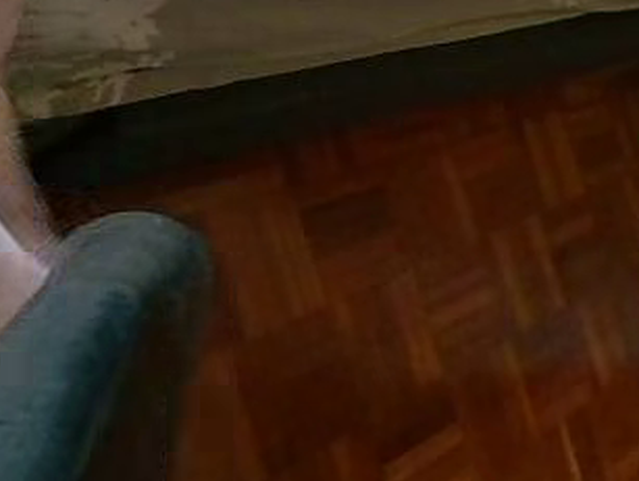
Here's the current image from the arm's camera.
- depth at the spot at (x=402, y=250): 99.2 centimetres
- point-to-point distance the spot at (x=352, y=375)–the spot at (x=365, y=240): 15.3 centimetres
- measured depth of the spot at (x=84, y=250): 8.6 centimetres
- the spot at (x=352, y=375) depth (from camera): 92.3 centimetres
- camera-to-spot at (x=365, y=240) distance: 95.7 centimetres
